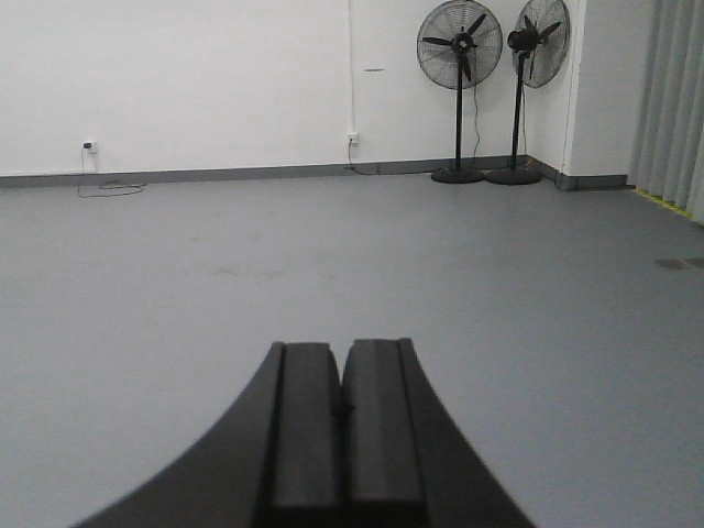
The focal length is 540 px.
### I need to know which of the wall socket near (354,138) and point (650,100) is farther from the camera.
the wall socket near (354,138)

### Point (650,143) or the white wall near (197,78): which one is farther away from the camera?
the white wall near (197,78)

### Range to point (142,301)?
2.22 m

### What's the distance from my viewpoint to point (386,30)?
3.84 m

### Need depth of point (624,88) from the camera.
3.28 m

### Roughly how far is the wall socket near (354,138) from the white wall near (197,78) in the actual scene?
1.22 m

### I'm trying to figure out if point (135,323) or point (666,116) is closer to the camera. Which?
point (135,323)

